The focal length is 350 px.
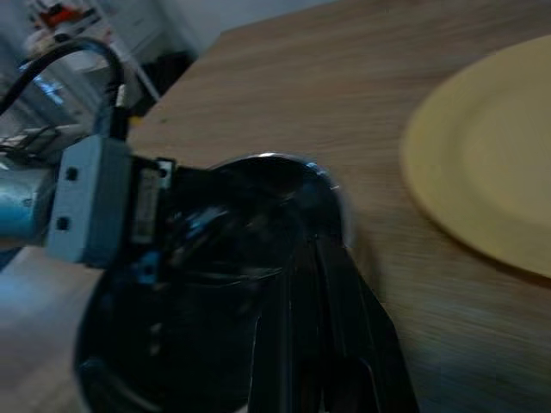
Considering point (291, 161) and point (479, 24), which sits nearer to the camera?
point (291, 161)

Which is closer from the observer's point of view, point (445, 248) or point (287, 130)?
point (445, 248)

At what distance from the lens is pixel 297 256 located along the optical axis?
8.5 cm

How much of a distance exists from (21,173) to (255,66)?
0.440m

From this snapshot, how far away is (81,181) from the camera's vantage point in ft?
0.512

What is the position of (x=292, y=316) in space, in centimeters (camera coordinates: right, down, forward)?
(0.3, 2.2, 6.8)

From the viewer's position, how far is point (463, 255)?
0.621ft

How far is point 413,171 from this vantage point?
0.228m

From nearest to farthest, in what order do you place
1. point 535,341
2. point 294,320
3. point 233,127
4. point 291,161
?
point 294,320 → point 535,341 → point 291,161 → point 233,127

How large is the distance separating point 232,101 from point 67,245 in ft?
1.214

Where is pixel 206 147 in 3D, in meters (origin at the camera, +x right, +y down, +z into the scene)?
(-0.083, -0.067, 0.420)

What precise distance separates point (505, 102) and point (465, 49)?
0.347ft

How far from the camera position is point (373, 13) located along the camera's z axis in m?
0.485

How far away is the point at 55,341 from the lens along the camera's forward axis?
29.4 centimetres

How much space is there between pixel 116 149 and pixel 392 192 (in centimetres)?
17.6

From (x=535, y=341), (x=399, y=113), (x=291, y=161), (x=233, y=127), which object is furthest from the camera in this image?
(x=233, y=127)

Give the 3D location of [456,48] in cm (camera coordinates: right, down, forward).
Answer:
(17.4, -14.9, 33.2)

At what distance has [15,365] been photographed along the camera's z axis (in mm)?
294

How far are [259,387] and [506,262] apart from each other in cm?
15.5

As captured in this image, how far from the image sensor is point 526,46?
0.875ft

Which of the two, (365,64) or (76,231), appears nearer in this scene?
(76,231)

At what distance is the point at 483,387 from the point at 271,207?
5.47 inches

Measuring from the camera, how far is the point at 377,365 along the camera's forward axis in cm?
6.1
